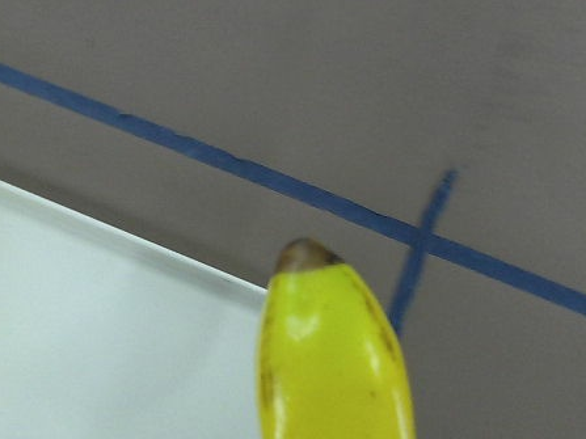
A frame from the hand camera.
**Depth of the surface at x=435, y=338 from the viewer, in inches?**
Approximately 11.8in.

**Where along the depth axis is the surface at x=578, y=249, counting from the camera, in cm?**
Maybe 30.1cm.

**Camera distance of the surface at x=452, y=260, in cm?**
It's 30.3cm away.

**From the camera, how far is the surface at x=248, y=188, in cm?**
Looks like 31.2cm.

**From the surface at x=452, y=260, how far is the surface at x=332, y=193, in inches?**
I get 2.7in.

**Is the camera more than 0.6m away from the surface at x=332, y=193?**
No

